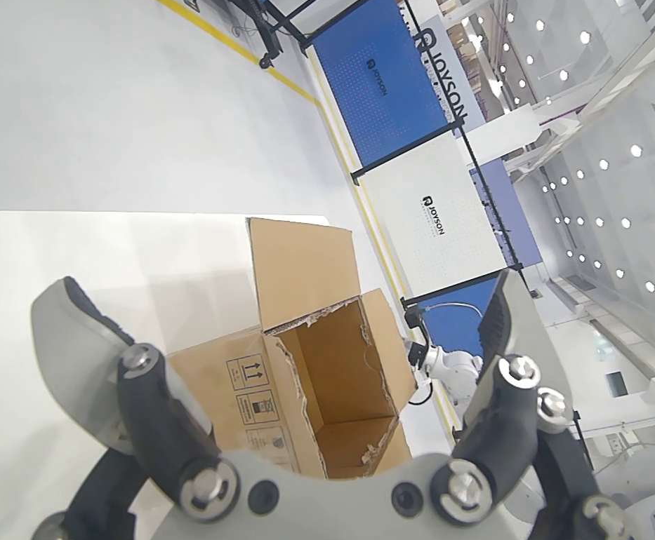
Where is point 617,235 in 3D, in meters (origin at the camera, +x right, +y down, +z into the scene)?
(5.278, -0.614, 5.762)

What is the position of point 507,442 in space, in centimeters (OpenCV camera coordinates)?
(3.7, 3.6, 6.8)

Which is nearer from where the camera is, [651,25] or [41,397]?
[41,397]

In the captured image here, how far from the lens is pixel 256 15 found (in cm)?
230.8

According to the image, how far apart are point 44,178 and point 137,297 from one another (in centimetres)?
83.4

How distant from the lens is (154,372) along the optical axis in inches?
3.07

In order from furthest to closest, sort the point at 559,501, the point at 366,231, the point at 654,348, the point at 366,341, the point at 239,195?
the point at 654,348
the point at 366,231
the point at 239,195
the point at 366,341
the point at 559,501

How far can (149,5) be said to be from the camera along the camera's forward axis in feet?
5.165

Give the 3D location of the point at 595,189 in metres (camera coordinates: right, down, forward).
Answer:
(4.863, -1.466, 5.755)

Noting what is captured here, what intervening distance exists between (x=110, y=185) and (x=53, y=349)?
49.58 inches

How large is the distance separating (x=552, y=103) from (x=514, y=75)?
58.32 inches

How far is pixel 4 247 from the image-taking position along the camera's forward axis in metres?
0.310

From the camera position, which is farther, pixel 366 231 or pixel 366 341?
pixel 366 231

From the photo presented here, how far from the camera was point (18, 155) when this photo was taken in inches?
35.19

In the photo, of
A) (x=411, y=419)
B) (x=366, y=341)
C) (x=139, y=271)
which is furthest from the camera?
(x=411, y=419)

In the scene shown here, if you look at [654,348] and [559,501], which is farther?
[654,348]

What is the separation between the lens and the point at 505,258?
2.908 meters

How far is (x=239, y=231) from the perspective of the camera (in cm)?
61.7

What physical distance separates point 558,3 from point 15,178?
6.374m

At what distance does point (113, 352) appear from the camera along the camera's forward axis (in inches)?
3.35

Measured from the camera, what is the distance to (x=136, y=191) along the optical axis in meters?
1.197

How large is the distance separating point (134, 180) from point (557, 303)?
22.908 feet

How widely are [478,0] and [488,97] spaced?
155.0 cm
